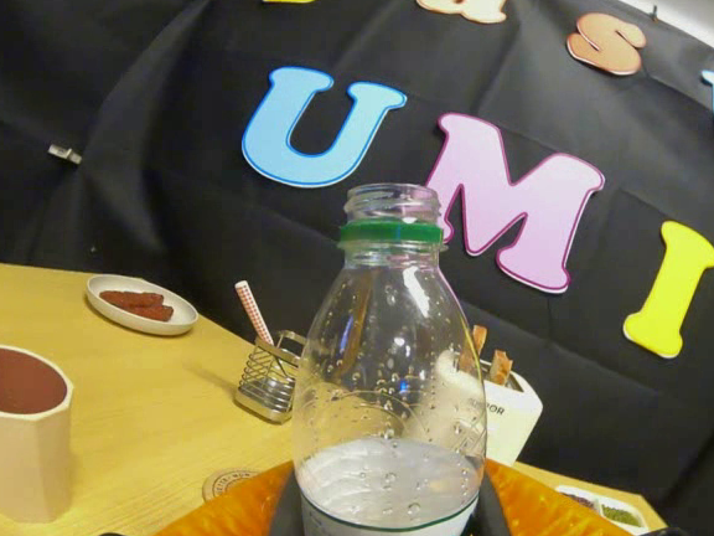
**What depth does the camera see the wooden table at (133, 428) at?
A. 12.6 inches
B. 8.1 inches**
A.

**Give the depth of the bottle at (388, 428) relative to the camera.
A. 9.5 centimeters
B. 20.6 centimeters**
A.

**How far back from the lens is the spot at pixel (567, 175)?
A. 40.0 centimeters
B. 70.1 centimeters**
B.

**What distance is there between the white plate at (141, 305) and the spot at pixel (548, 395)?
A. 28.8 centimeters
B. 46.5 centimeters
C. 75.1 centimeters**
C.

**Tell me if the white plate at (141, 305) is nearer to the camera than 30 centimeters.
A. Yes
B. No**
B.

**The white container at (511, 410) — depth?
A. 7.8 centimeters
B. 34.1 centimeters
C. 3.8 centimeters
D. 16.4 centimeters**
B.

